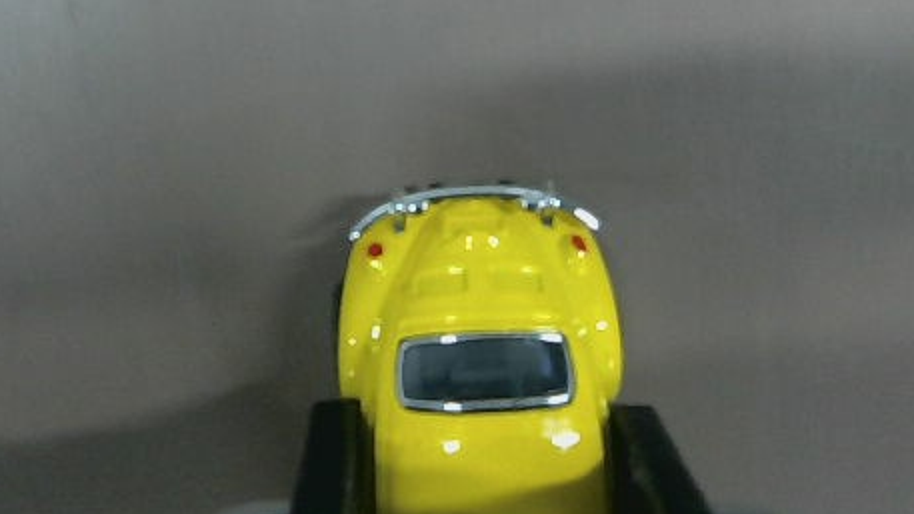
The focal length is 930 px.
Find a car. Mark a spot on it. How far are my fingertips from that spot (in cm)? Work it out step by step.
Where the fingertips would meet: pixel (481, 460), depth ≈ 16.0 cm
Car: pixel (477, 323), depth ≈ 13.8 cm
Forward = object depth − fingertip depth = 13.8 − 16.0 = -2.2 cm
Right of the fingertips ≈ -0.2 cm
Down from the fingertips ≈ -2.8 cm
Distance = √(forward² + right² + down²) = √((-2.2)² + (-0.2)² + (-2.8)²) = 3.6 cm
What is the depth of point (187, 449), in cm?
17.2
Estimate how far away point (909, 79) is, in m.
0.160
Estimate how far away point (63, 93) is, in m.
0.162
